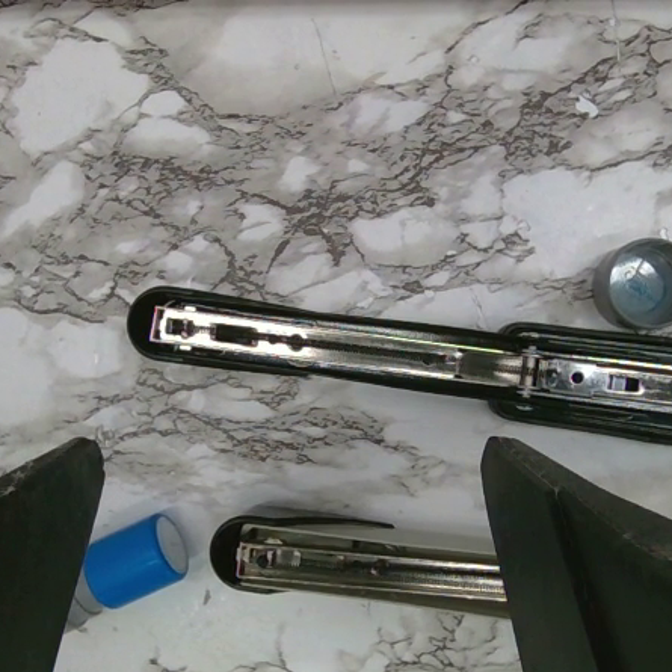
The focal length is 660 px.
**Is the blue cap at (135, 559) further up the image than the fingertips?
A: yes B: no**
B

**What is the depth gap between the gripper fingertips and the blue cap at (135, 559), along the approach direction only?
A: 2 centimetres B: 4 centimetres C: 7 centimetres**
A

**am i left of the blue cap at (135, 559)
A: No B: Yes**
A

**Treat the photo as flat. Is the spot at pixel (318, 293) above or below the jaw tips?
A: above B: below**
A

